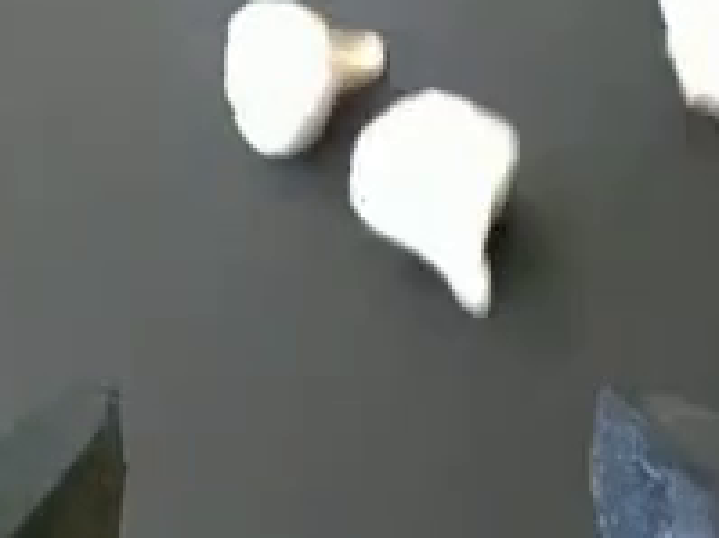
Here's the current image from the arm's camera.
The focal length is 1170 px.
which of the spot at [493, 30] and the spot at [373, 196] does the camera see from farther away

the spot at [493, 30]

Please tell me the depth of the spot at [196, 113] as seen from the camera.

322 mm

depth check: the spot at [496, 366] beyond the spot at [189, 232]?

no

Who is nearer to the camera, the spot at [283, 236] or the spot at [330, 427]?

the spot at [330, 427]

Judging from the image, how far is the spot at [493, 30] from the spot at [330, 427]?

120 mm

What is the Euclidean distance between the spot at [373, 196] and the spot at [189, 232]?

69 mm

What distance is there between the spot at [283, 236] and the spot at [496, 366]?

68 mm

